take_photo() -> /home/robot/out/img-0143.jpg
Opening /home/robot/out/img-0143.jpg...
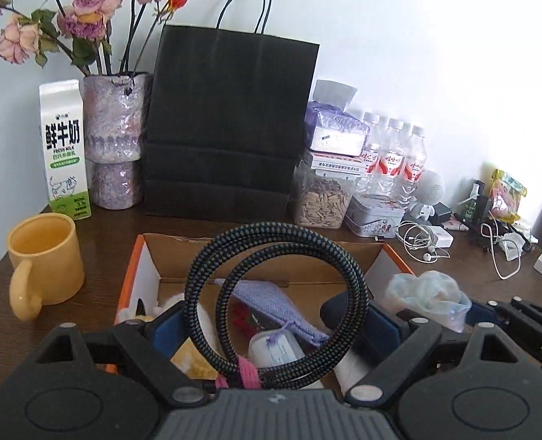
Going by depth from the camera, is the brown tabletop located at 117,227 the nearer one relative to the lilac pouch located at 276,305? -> no
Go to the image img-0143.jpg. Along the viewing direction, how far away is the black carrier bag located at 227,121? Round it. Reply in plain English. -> 47 cm or so.
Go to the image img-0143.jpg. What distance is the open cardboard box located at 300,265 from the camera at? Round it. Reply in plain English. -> It's roughly 40 cm from the lens.
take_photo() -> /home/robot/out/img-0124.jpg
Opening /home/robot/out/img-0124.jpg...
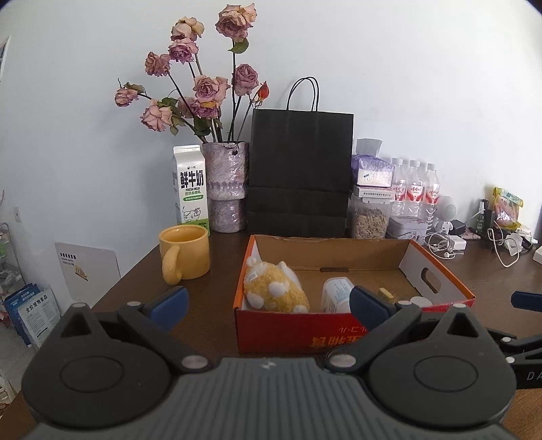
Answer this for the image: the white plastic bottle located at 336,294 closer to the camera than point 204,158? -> yes
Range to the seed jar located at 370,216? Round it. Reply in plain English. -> The seed jar located at 370,216 sits about 63 cm away.
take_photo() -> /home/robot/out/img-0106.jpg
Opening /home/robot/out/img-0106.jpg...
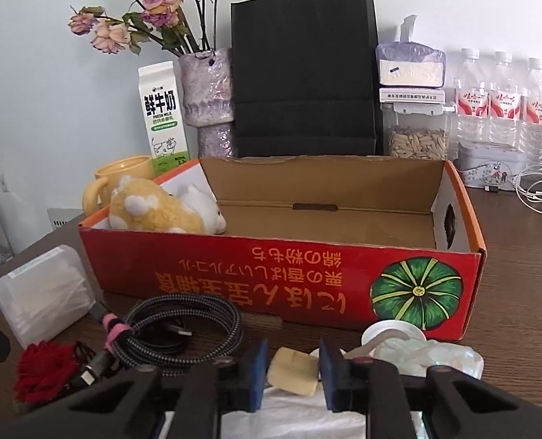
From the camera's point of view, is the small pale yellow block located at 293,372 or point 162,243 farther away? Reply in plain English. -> Probably point 162,243.
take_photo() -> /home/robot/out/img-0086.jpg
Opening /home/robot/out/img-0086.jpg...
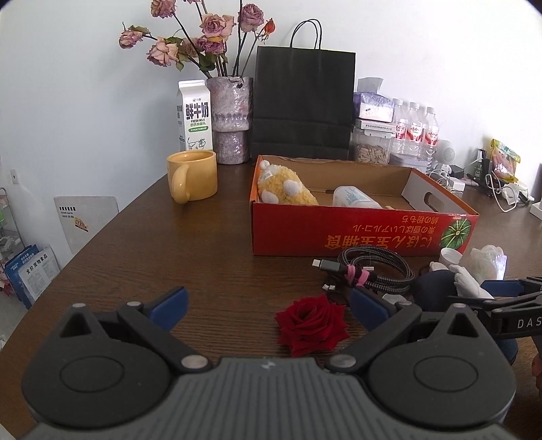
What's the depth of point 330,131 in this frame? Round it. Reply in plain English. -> Roughly 61 cm from the viewpoint.
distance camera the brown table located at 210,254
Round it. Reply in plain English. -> 31 cm.
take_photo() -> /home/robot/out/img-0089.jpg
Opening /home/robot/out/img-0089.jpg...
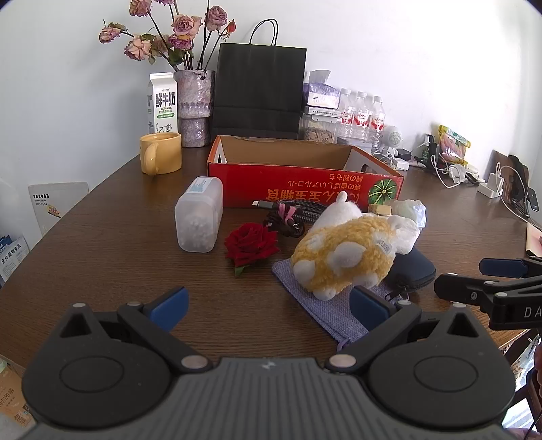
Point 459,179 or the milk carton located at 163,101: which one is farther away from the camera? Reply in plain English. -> It's point 459,179.
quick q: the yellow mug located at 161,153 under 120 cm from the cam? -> yes
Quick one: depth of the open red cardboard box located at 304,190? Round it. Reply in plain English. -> Maybe 38 cm.
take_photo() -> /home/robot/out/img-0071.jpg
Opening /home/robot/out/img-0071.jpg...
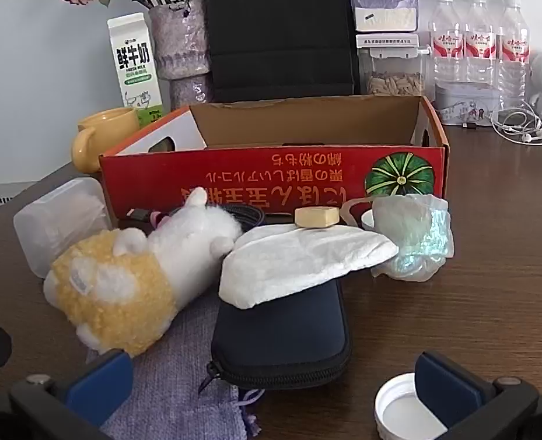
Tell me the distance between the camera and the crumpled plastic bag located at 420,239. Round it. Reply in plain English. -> It's roughly 26 cm from the lens.
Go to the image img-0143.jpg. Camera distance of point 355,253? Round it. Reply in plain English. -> Looks like 41 cm.
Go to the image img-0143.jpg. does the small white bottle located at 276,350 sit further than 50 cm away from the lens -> no
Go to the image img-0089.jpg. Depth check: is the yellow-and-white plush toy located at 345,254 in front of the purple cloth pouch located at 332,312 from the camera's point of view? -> yes
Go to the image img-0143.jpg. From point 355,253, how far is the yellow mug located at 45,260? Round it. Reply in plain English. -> Looks like 39 cm.
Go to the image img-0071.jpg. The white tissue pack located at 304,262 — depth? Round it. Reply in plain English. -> The white tissue pack located at 304,262 sits about 24 cm away.
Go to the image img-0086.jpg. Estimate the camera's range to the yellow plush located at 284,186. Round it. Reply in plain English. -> I'd say 30 cm.
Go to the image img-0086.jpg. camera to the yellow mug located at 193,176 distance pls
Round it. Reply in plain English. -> It's roughly 43 cm from the lens.
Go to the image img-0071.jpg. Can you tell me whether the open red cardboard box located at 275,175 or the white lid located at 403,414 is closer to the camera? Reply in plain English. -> Pretty sure it's the white lid.
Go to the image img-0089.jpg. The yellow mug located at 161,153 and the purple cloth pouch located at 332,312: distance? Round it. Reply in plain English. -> It's about 45 cm.
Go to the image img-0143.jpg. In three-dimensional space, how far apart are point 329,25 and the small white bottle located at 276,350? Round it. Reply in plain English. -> Close to 57 cm.
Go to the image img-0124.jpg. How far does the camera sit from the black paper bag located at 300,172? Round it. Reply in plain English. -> Somewhere near 62 cm.
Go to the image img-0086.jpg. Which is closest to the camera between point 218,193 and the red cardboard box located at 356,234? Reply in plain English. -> The red cardboard box located at 356,234 is nearer the lens.
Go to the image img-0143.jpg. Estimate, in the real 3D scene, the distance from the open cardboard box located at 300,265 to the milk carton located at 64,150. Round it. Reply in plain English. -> 40 cm
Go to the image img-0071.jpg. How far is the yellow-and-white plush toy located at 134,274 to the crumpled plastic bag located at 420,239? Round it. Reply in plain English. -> It's about 17 cm.
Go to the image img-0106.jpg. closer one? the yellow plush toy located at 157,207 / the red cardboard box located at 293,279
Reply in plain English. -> The red cardboard box is the nearer one.
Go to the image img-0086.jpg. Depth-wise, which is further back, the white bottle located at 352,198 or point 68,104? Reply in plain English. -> Point 68,104, I'd say.
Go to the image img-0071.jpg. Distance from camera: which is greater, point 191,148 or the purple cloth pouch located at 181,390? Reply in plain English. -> Looks like point 191,148.
